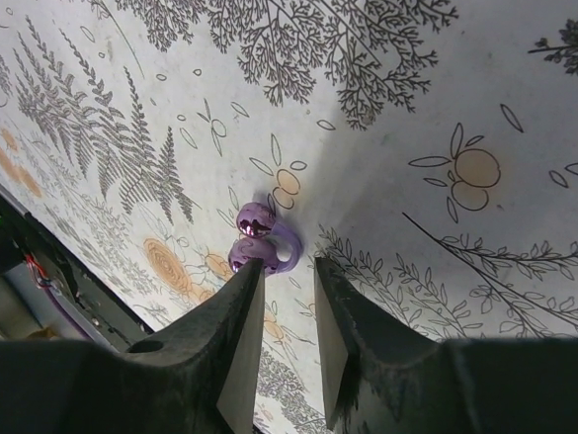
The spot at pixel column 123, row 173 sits 22cm from the camera.
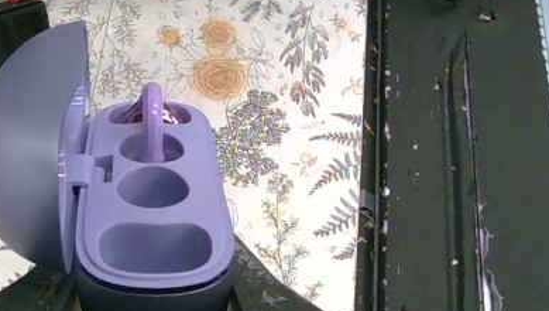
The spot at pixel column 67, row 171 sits 11cm from the camera.
